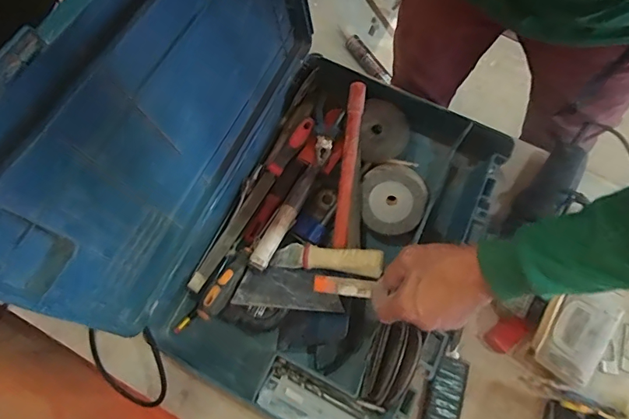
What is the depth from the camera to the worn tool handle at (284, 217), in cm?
63.2
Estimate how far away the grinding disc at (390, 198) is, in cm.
66.6
